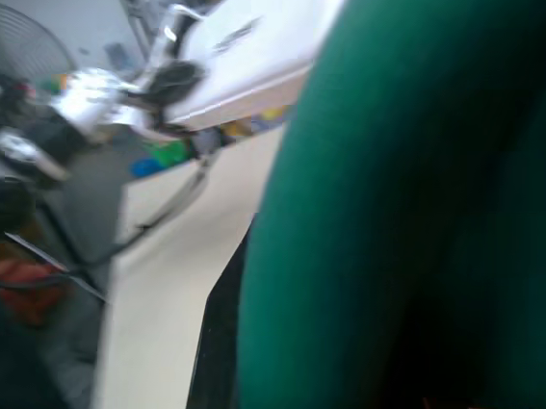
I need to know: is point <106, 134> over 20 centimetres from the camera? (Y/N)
Y
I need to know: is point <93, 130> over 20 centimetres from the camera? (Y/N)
Y
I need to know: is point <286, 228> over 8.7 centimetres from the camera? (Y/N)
N
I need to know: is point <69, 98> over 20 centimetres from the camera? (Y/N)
Y
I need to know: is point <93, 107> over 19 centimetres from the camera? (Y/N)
Y
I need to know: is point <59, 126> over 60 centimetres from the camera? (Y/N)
N
